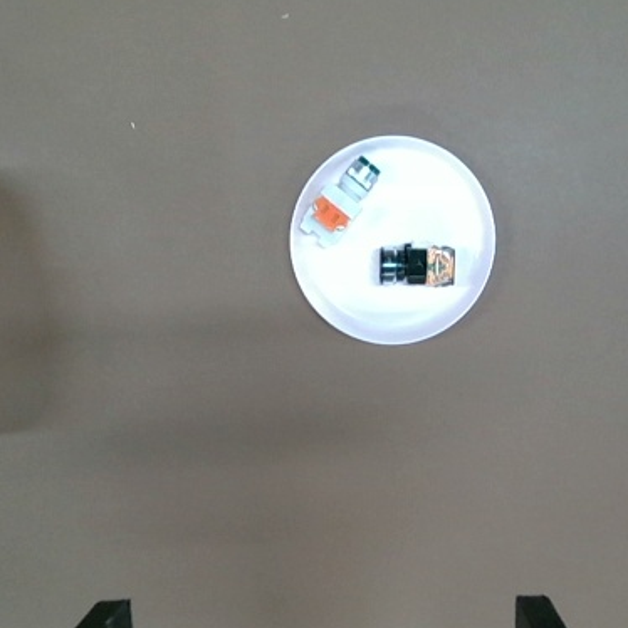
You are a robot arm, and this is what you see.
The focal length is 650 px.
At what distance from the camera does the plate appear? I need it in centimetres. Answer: The plate lies at roughly 61.0cm from the camera.
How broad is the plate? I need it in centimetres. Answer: The real width of the plate is roughly 18.5cm.
